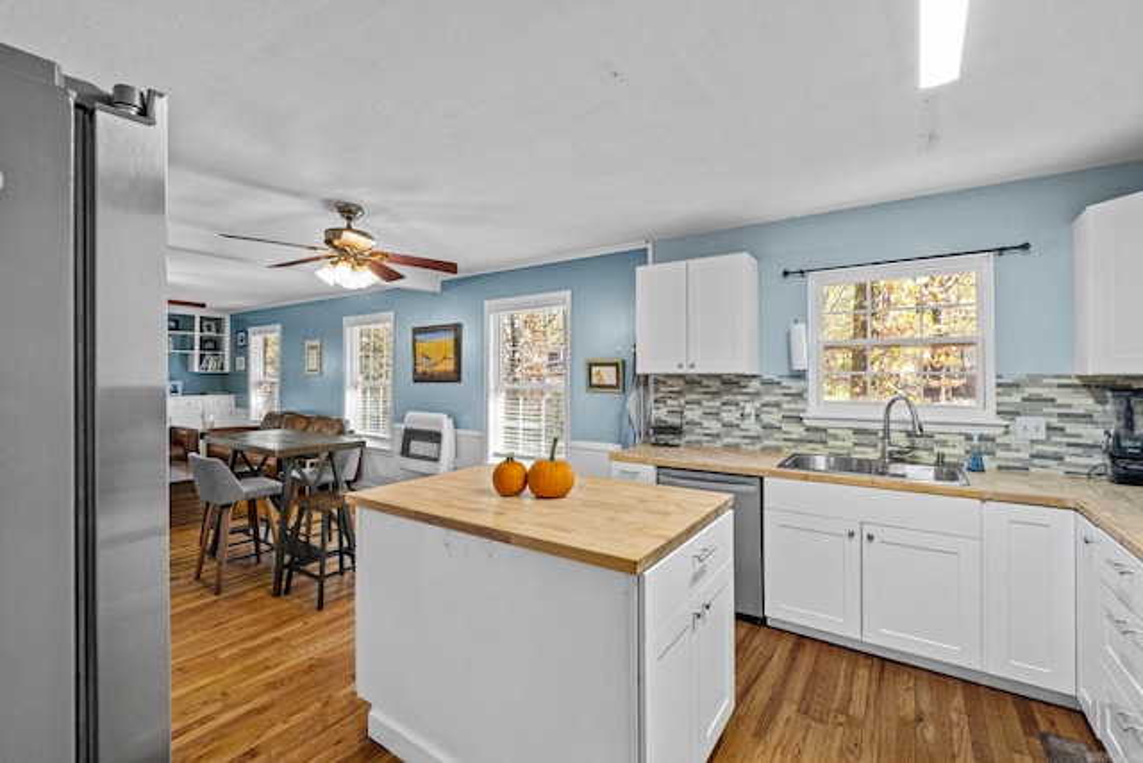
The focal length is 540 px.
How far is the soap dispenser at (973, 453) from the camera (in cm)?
285.9
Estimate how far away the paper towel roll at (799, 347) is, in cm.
336.5
